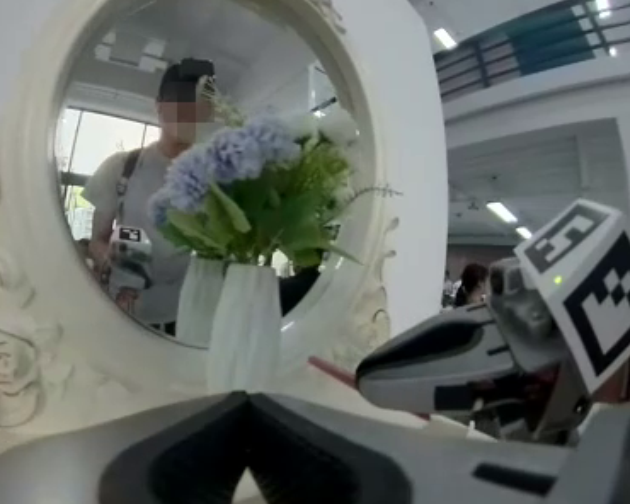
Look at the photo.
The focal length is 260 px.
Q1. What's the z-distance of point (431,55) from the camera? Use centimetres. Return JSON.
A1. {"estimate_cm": 84.1}

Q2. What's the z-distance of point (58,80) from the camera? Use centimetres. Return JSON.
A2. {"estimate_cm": 14.3}

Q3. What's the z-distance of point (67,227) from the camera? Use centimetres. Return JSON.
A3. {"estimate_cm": 16.7}

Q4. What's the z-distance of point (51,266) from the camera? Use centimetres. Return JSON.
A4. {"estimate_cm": 15.1}

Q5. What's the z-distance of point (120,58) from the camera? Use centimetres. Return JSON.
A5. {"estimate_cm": 21.5}

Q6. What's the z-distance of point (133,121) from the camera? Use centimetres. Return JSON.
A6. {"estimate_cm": 23.2}

